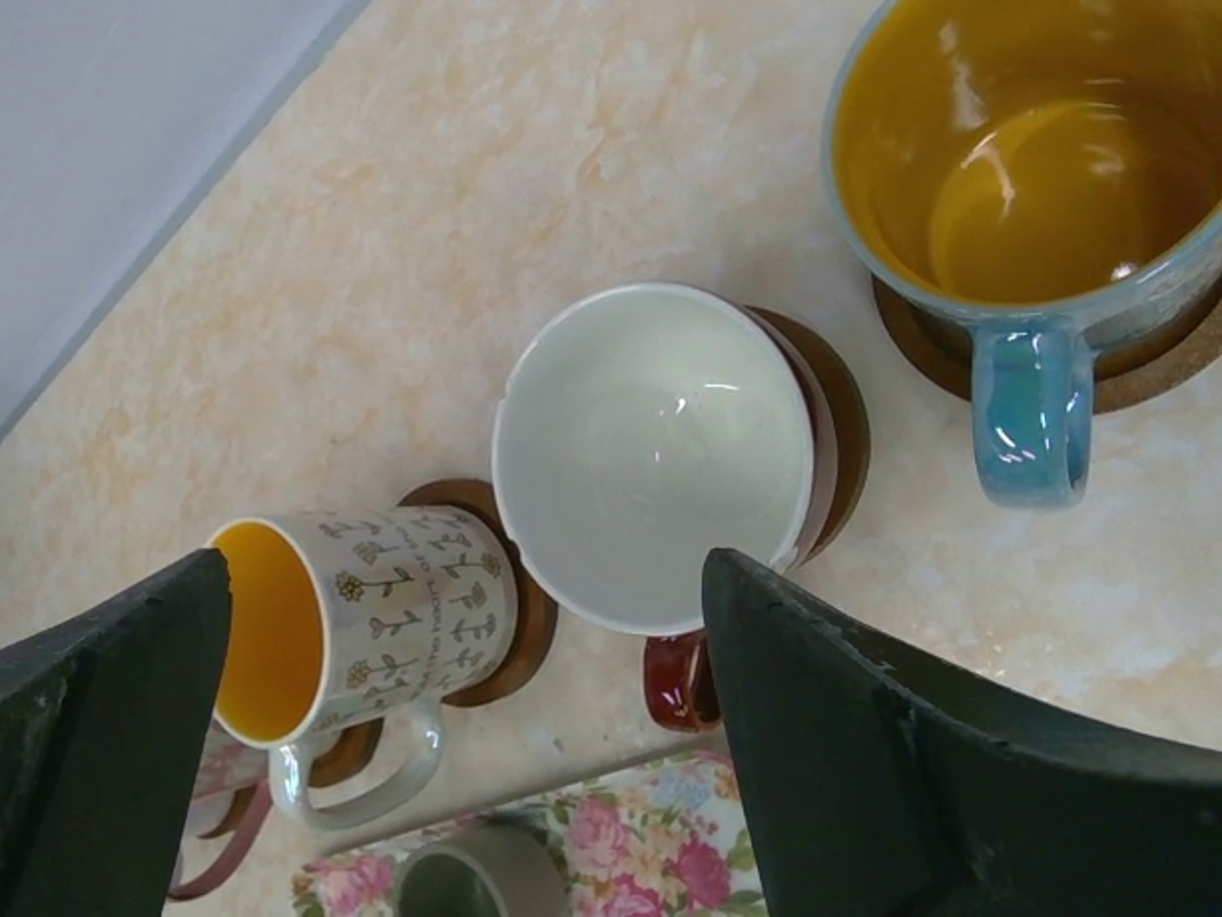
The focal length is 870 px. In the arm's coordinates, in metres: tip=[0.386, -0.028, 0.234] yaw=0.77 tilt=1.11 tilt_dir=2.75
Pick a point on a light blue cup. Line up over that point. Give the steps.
Light blue cup: pixel (961, 40)
Going straight down, the gripper lands at: (844, 543)
Gap right in the picture ≈ 0.062 m
Gap up in the picture ≈ 0.129 m
Picture right, in the arm's axes = (cos(yaw), sin(yaw)) = (cos(0.77), sin(0.77)) = (0.718, 0.696)
Picture up, in the arm's axes = (-sin(yaw), cos(yaw)) = (-0.696, 0.718)
Move = gap right × picture right + gap up × picture up = 0.062 × (0.718, 0.696) + 0.129 × (-0.696, 0.718) = (-0.045, 0.136) m
Goal = tip + move = (0.386, -0.028) + (-0.045, 0.136) = (0.341, 0.108) m
Length of the move = √((-0.045)² + 0.136²) = 0.143 m
Lined up to begin with (within 0.02 m)? 0.143 ≥ 0.02, so no
